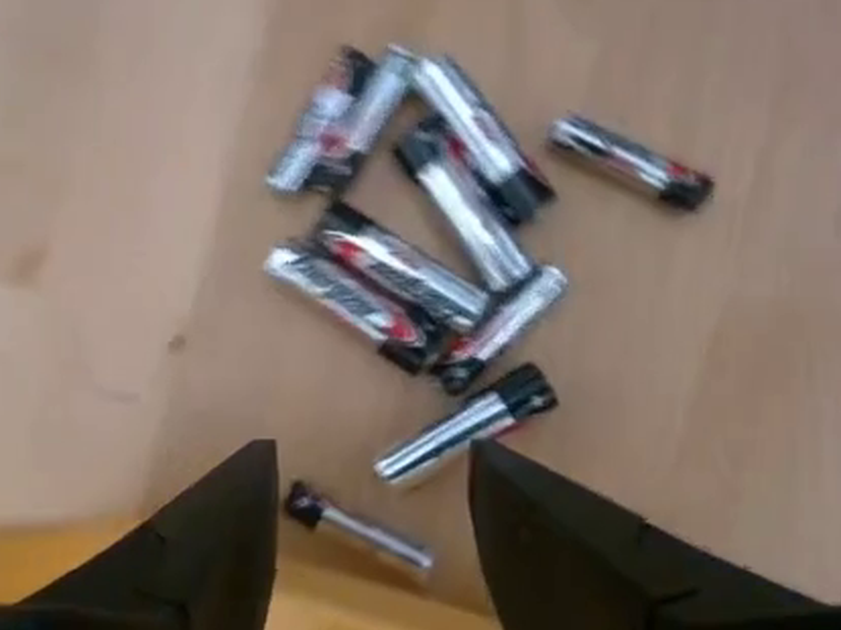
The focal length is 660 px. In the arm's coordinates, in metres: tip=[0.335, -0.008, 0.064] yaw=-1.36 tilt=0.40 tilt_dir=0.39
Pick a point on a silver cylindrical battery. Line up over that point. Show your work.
Silver cylindrical battery: pixel (516, 397)
Where the gripper would land: (384, 437)
Gap right in the image: about 0.034 m
Gap up in the image: about 0.010 m
Image right, in the arm's axes = (cos(yaw), sin(yaw)) = (cos(-1.36), sin(-1.36)) = (0.209, -0.978)
Image up, in the arm's axes = (-sin(yaw), cos(yaw)) = (0.978, 0.209)
Move = gap right * image right + gap up * image up = 0.034 * (0.209, -0.978) + 0.010 * (0.978, 0.209) = (0.017, -0.031) m
New position = tip + move = (0.335, -0.008) + (0.017, -0.031) = (0.352, -0.039) m
Distance to move = sqrt(0.017^2 + (-0.031)^2) = 0.035 m
Lined up before moving (within 0.02 m)? 0.035 >= 0.02, so no
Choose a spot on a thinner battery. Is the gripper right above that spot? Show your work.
Thinner battery: pixel (395, 326)
Where the gripper would land: (384, 437)
Gap right in the image: about 0.002 m
Gap up in the image: about 0.029 m
Image right, in the arm's axes = (cos(yaw), sin(yaw)) = (cos(-1.36), sin(-1.36)) = (0.209, -0.978)
Image up, in the arm's axes = (-sin(yaw), cos(yaw)) = (0.978, 0.209)
Move = gap right * image right + gap up * image up = 0.002 * (0.209, -0.978) + 0.029 * (0.978, 0.209) = (0.029, 0.004) m
New position = tip + move = (0.335, -0.008) + (0.029, 0.004) = (0.364, -0.004) m
Distance to move = sqrt(0.029^2 + 0.004^2) = 0.029 m
Lined up (within 0.02 m)? 0.029 >= 0.02, so no
